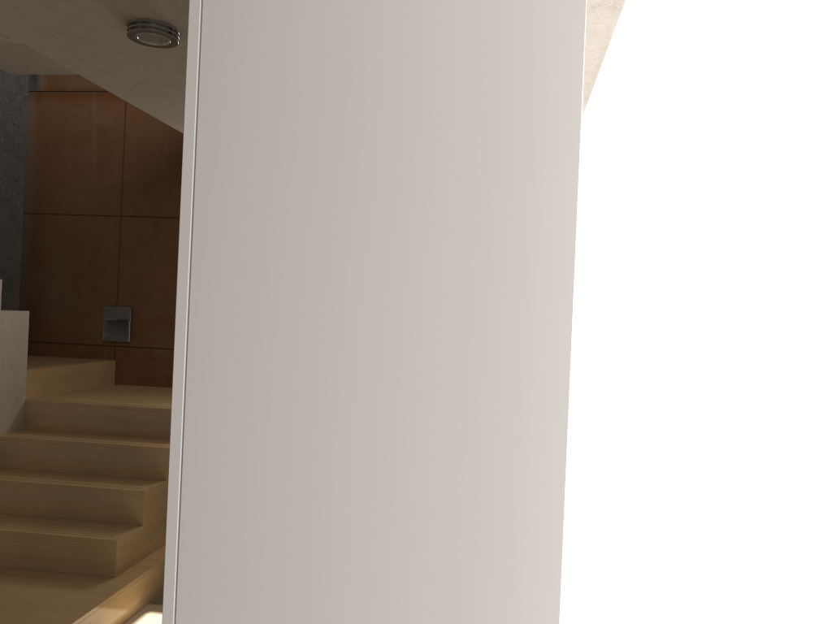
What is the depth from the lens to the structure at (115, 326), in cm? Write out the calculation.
Edge pixels: (116, 306), (116, 341)
Actual size parallel to the image plane ~ 26.7 cm
Size in pixels = 341 - 306 = 35 px
Focal length ~ 720 px
Depth = focal length * actual size / size in pixels = 720 * 26.7 / 35 = 549.3 cm
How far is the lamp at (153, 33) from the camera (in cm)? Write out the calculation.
Edge pixels: (126, 29), (179, 37)
Actual size parallel to the image plane ~ 19.0 cm
Size in pixels = sqrt((179 - 126)**2 + (37 - 29)**2) = 54 px
Depth = focal length * actual size / size in pixels = 720 * 19.0 / 54 = 253.3 cm
